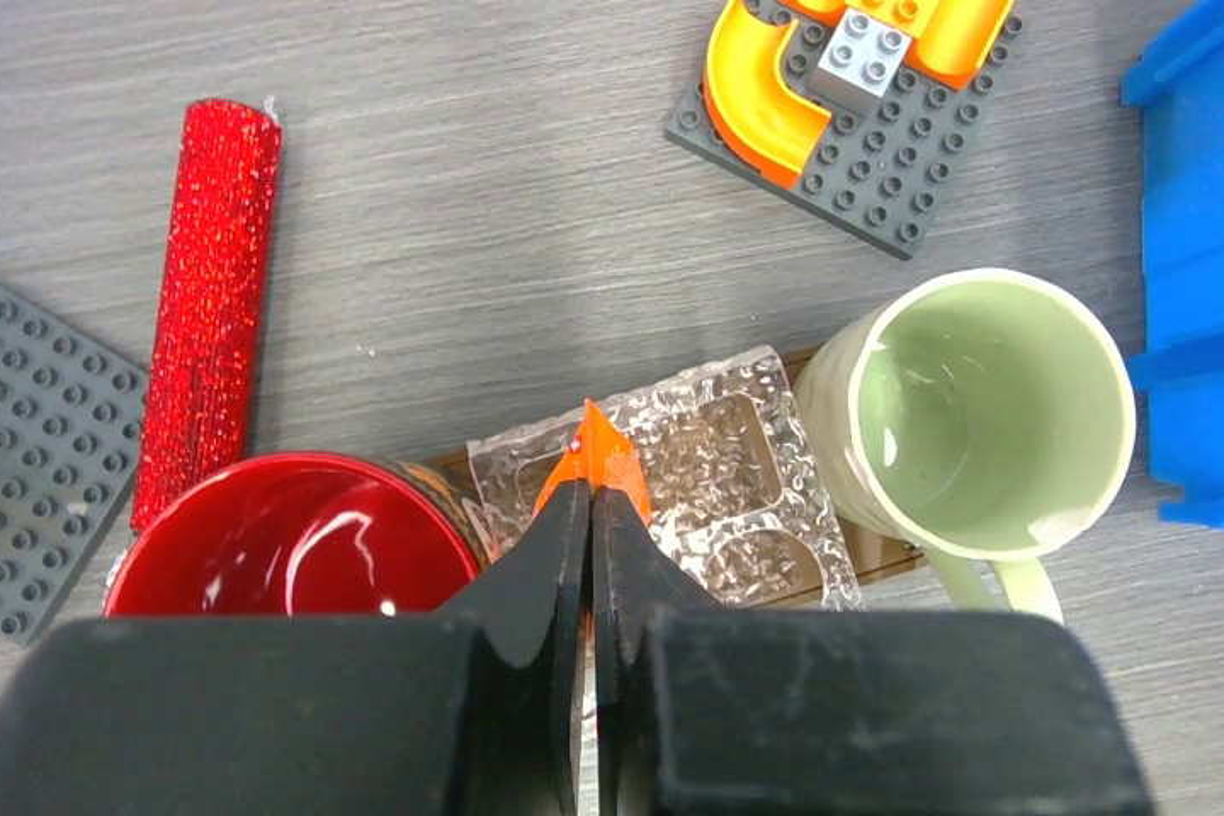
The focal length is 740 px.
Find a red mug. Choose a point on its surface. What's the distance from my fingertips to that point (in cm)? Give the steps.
Where the fingertips would meet: at (584, 500), depth ≈ 14.9 cm
Red mug: at (306, 534), depth ≈ 27.8 cm
Forward = object depth - fingertip depth = 27.8 - 14.9 = 12.9 cm
Right of the fingertips ≈ -10.8 cm
Down from the fingertips ≈ 2.9 cm
Total distance = √(forward² + right² + down²) = √(12.9² + (-10.8)² + 2.9²) = 17.1 cm
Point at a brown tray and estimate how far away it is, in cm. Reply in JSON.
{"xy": [883, 556], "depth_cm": 30.3}
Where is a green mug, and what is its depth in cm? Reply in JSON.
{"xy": [963, 398], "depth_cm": 29.4}
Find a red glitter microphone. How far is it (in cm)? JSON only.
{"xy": [211, 288], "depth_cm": 30.3}
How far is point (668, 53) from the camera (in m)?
0.349
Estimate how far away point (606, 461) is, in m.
0.151
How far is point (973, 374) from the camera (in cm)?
28.1
